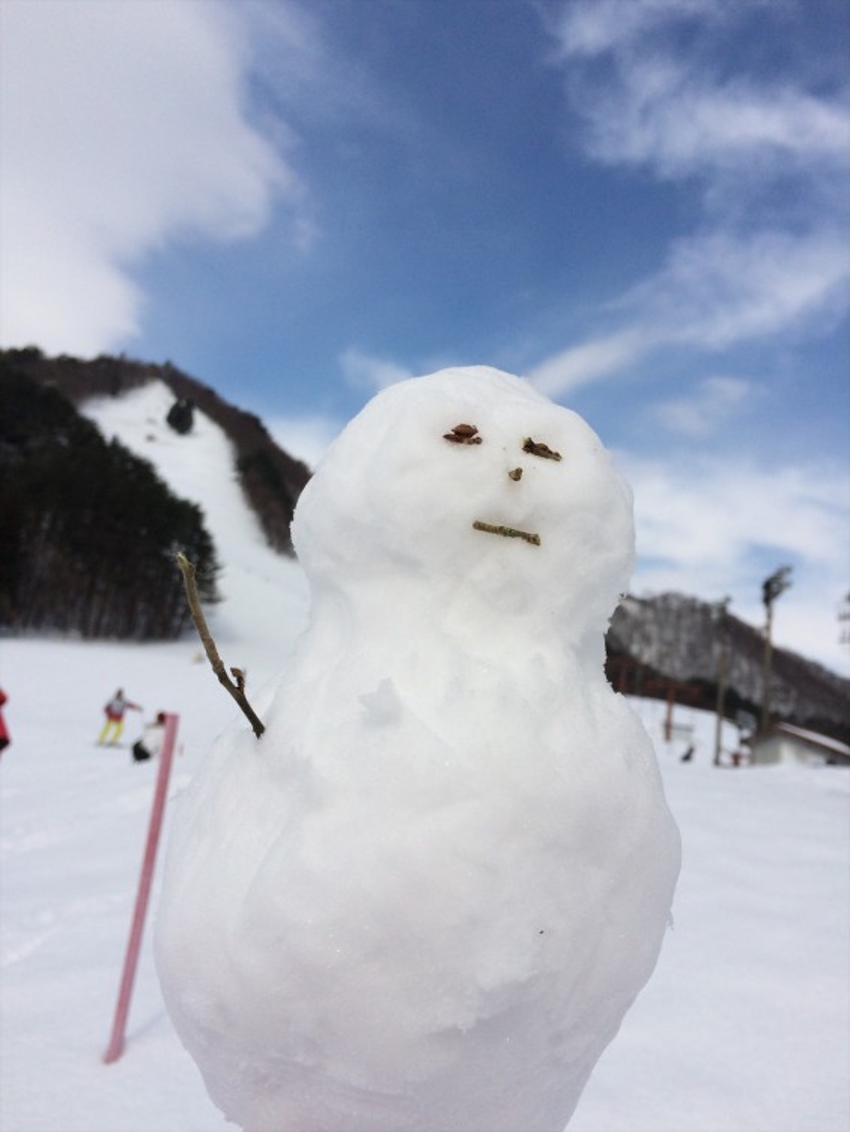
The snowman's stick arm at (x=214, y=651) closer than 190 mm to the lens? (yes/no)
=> no
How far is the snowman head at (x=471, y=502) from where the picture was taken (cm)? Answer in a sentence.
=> In camera coordinates, the snowman head at (x=471, y=502) has a depth of 32.2 cm.
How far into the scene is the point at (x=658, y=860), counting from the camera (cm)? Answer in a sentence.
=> The point at (x=658, y=860) has a depth from the camera of 31.9 cm.
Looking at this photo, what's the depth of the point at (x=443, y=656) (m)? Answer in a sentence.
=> The point at (x=443, y=656) sits 0.312 m from the camera.
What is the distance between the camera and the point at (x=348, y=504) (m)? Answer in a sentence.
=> Looking through the camera, the point at (x=348, y=504) is about 0.329 m away.
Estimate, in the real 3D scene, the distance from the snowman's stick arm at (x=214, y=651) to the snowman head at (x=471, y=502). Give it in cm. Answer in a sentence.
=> Between the snowman's stick arm at (x=214, y=651) and the snowman head at (x=471, y=502), the distance is 9.6 cm.
